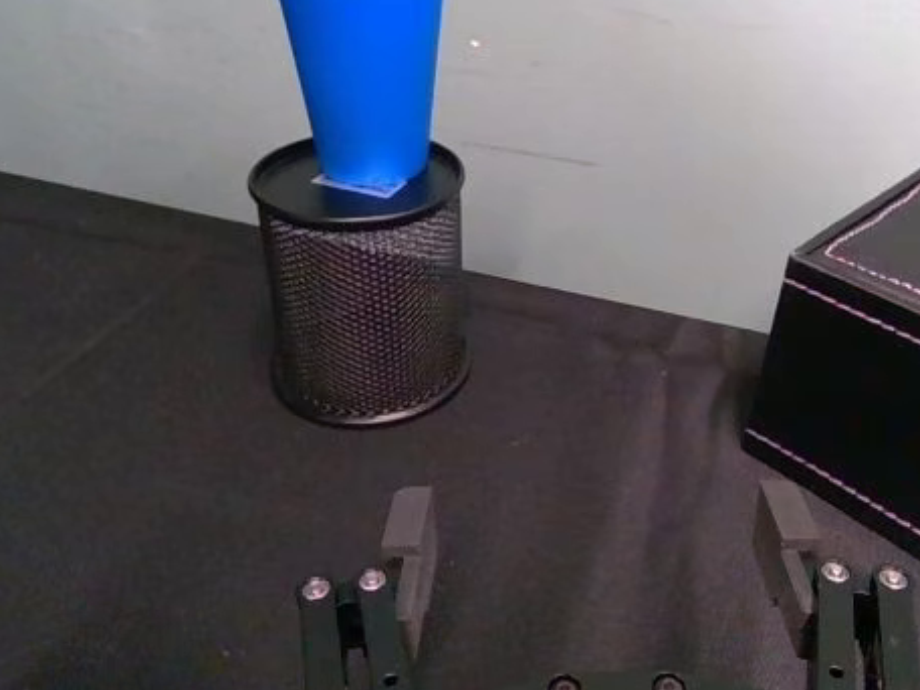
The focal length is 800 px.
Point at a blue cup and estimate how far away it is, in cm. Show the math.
Location: (362, 3)
Endpoints: (297, 65), (434, 65)
Apparent span = 434 - 297 = 137 px
Real span ~ 4.9 cm
Depth = focal length * real span / apparent span = 800 * 4.9 / 137 = 28.6 cm
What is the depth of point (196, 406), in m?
0.336
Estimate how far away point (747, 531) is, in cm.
29.2
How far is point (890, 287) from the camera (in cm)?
26.2
